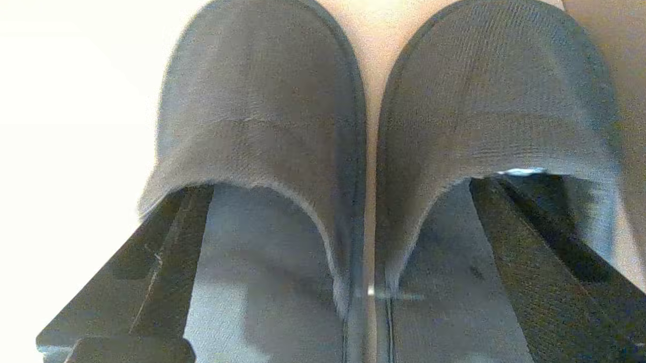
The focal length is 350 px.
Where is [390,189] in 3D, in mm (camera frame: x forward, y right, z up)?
(159, 31, -4)

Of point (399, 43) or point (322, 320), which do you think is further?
point (399, 43)

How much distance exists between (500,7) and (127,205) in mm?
202

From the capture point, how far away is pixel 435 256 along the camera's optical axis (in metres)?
0.15

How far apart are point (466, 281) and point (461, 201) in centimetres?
3.4

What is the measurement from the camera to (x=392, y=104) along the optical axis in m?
0.18

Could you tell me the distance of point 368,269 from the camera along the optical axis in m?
0.16

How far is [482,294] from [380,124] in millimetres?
93

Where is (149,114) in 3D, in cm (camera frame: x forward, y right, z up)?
(19.0, -9.7, 3.8)

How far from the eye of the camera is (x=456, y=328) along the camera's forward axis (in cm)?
13.5

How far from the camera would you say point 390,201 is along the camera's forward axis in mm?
158

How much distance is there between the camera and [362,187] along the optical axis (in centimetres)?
17.0

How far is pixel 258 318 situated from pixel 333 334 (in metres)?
0.03

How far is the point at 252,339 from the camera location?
13.5 centimetres

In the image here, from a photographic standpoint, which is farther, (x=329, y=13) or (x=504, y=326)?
(x=329, y=13)

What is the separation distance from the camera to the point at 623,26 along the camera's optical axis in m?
0.17

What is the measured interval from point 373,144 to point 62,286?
167 millimetres

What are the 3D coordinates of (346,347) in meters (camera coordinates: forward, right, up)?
(0.141, 0.010, -0.069)

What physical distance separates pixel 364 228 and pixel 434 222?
0.107 ft

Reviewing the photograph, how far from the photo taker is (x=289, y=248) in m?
0.15

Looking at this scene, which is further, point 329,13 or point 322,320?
point 329,13
